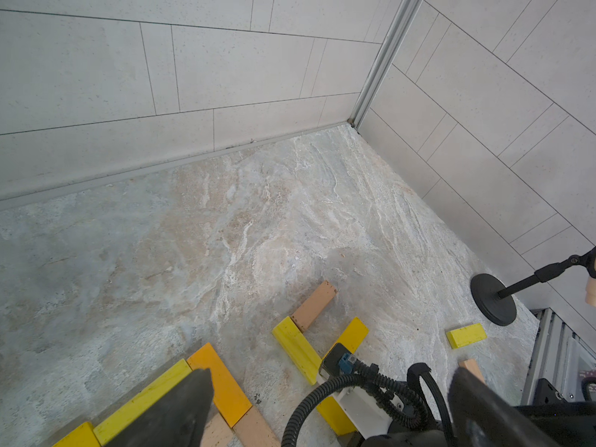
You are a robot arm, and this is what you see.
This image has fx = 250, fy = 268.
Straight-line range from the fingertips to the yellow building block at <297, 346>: 10.7 inches.
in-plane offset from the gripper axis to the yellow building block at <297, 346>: 1.8 inches to the left; 7.8 inches down.
